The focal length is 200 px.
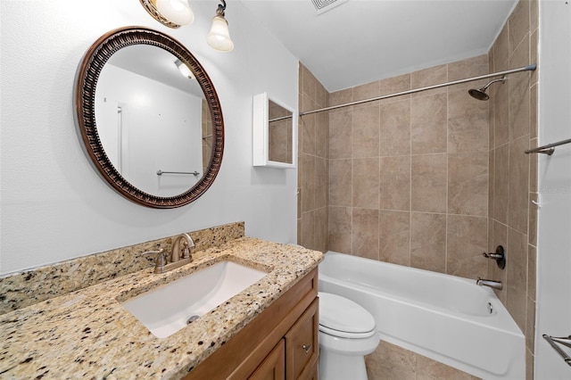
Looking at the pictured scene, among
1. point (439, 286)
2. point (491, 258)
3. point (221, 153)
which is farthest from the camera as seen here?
point (439, 286)

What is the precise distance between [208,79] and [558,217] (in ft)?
5.72

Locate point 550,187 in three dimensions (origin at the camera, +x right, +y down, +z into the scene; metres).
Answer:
(1.26, -0.01, 0.96)

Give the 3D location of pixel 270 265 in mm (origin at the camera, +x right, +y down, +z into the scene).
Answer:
(-60, 306, 819)

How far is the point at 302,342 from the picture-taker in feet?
2.81

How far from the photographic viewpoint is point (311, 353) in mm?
946

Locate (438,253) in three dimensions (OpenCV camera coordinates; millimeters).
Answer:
(1444, 602, 1907)

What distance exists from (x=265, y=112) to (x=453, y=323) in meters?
1.79

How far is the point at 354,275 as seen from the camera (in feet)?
7.30

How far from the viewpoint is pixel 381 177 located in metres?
2.16

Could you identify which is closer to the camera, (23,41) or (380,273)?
(23,41)

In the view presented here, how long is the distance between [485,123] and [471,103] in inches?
8.5

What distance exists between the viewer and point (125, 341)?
430 mm

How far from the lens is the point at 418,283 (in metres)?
1.93

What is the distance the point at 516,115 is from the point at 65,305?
7.68ft

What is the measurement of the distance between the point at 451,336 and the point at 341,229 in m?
1.27

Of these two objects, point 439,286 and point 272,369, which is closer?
point 272,369

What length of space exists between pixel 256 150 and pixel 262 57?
684 millimetres

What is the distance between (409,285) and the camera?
1972mm

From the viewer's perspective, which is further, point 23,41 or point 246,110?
point 246,110

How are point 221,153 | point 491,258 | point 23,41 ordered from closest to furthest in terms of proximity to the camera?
1. point 23,41
2. point 221,153
3. point 491,258

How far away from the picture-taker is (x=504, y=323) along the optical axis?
1248mm

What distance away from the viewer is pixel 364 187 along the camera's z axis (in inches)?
88.9
